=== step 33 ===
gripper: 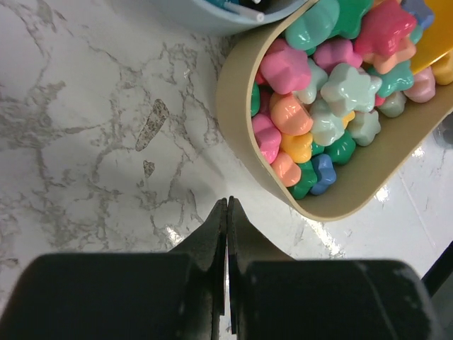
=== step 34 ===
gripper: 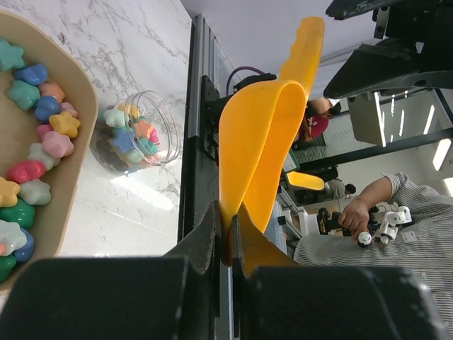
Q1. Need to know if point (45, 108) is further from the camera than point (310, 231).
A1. Nope

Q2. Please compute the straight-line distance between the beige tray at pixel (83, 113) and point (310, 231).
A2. 105.0 cm

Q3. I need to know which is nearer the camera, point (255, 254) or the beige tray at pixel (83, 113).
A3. Point (255, 254)

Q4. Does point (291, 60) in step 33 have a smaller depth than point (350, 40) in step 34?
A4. Yep

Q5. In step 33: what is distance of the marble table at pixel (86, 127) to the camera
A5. 12.3 cm

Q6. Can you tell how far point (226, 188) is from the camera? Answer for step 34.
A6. 12.5 cm

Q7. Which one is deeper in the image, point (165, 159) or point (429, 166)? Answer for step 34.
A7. Point (429, 166)

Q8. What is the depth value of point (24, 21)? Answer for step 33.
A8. 10.5 cm

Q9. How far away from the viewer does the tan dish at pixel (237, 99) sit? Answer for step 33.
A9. 11.1 cm

